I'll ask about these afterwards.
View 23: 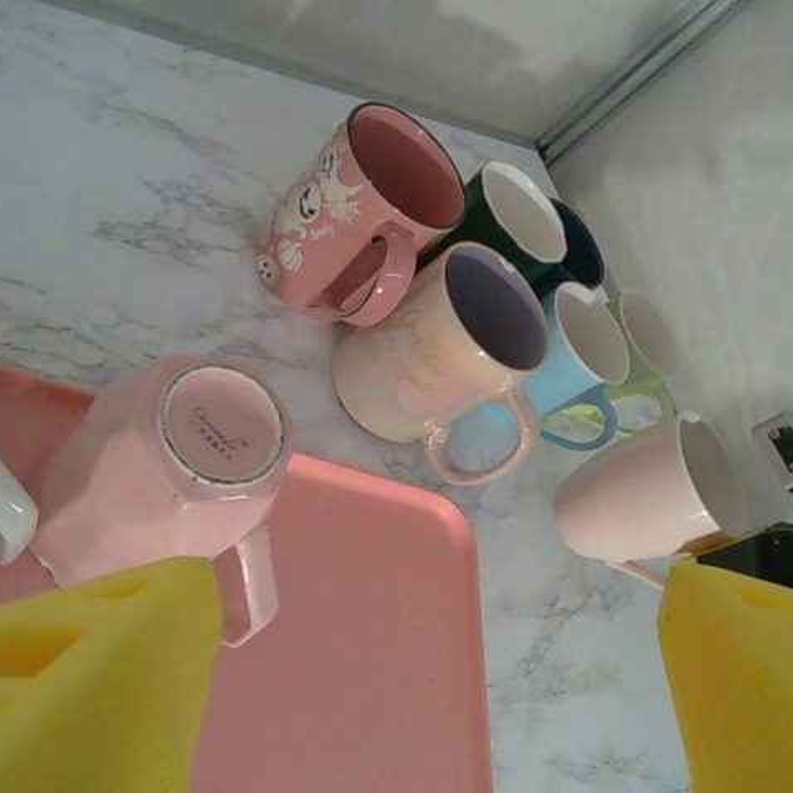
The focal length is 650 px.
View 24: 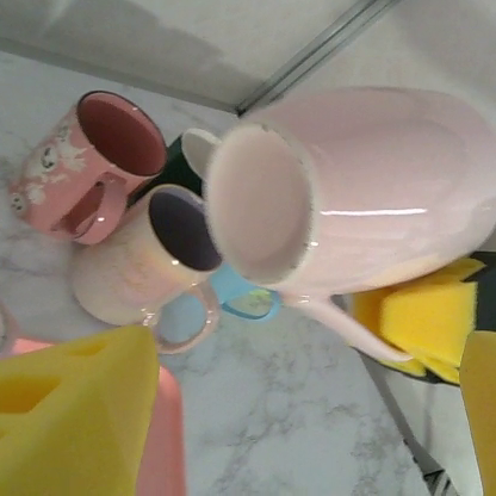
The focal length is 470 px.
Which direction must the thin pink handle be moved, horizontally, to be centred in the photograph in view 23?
right
